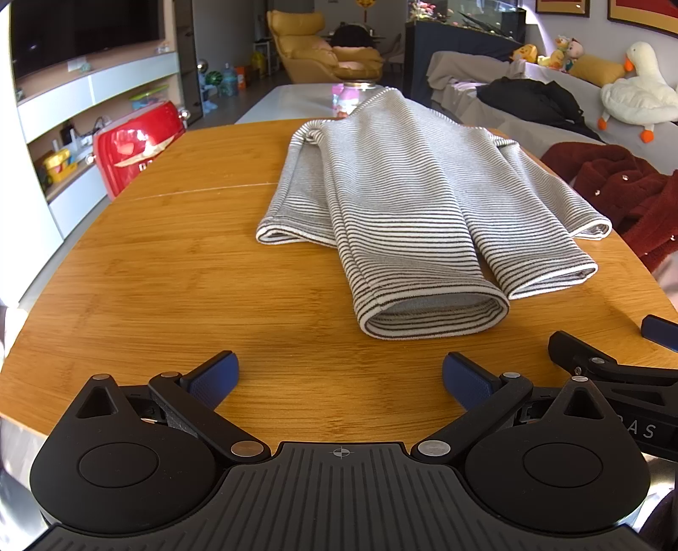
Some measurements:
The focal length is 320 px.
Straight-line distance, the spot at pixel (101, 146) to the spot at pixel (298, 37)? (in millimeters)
The vector from the spot at pixel (101, 146) to the spot at pixel (298, 37) has a length of 2347 mm.

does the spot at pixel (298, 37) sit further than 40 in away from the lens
yes

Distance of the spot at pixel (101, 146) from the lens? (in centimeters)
The depth of the spot at pixel (101, 146) is 54.0 cm.

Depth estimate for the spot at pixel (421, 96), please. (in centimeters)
From the viewpoint of this photo, the spot at pixel (421, 96) is 212.4 cm away.

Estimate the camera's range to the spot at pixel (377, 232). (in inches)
The spot at pixel (377, 232) appears at a camera distance of 8.3 in.

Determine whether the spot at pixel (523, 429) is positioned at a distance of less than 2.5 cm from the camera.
no

